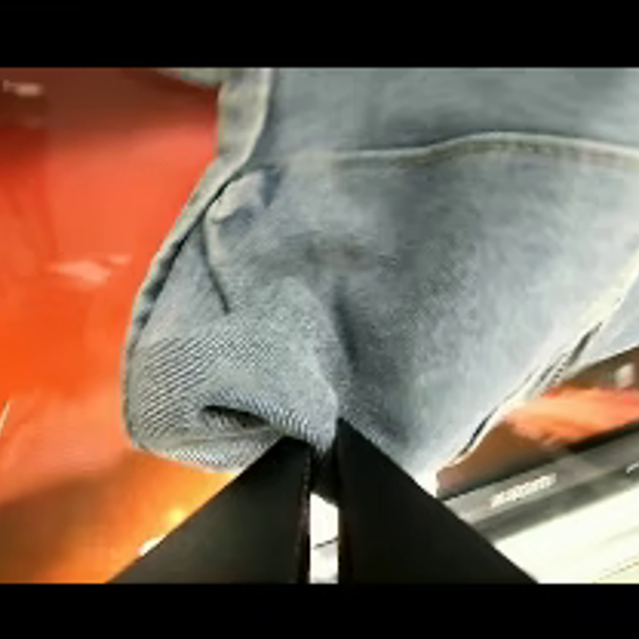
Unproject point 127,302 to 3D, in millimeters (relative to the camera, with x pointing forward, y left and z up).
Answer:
(199, 52, 5)

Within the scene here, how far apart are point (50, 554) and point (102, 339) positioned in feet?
0.210

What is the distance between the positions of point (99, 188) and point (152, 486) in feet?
0.282

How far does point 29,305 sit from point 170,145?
56 millimetres

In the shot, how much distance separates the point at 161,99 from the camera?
7.54 inches

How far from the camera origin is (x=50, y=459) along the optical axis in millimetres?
200

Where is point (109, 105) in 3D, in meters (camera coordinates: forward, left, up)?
(0.187, 0.053, 0.054)

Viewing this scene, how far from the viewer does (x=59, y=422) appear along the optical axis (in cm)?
19.9

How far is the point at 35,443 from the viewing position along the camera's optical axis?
0.198m

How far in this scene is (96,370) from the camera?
0.200 meters

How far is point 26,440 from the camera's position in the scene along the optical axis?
197mm

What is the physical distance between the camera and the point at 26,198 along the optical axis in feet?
0.606

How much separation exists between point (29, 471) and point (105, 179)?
3.22 inches

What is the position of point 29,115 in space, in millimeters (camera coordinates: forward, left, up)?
(181, 71, 50)

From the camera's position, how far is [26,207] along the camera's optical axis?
18.5cm

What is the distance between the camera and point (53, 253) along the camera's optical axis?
190 mm

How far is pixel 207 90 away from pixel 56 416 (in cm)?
9.6
